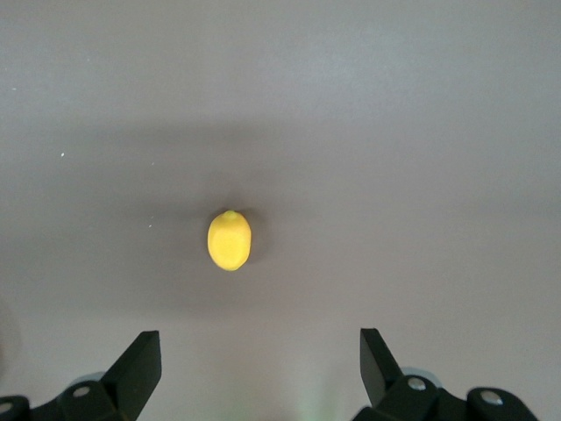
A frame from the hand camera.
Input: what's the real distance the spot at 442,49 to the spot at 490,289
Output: 381 mm
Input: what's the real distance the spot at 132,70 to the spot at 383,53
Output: 333 mm
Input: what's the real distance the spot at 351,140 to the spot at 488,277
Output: 320 mm
